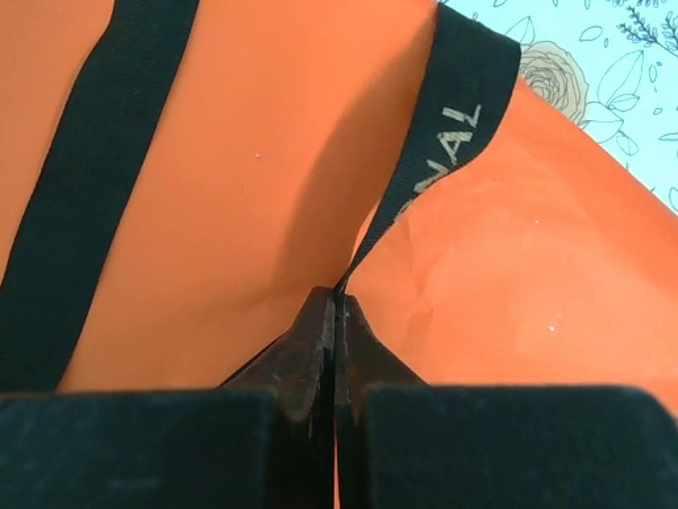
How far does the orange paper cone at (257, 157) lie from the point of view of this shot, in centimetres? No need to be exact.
The camera is 15 cm from the orange paper cone at (257, 157).

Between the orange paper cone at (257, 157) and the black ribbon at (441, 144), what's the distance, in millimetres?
Straight line: 51 mm.

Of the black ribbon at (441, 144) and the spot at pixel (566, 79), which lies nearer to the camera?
the black ribbon at (441, 144)

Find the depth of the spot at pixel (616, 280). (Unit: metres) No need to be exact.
The spot at pixel (616, 280) sits about 0.16 m away.

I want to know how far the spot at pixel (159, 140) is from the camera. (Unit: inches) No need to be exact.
Estimated at 6 in.

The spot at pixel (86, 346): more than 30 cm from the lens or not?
No

